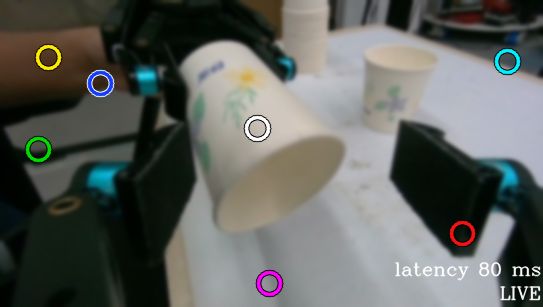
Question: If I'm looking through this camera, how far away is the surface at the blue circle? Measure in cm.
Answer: 27.5 cm

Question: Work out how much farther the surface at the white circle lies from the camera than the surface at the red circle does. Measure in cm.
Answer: 3.0 cm

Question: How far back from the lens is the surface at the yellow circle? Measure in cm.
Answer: 25.9 cm

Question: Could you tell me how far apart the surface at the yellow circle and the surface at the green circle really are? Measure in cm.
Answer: 147.2 cm

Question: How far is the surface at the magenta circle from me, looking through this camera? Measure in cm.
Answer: 18.9 cm

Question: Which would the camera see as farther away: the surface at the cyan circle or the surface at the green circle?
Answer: The surface at the cyan circle

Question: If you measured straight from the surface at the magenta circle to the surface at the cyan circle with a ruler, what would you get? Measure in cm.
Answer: 262.5 cm

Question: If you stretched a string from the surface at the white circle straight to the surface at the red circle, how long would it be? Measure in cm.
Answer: 7.1 cm

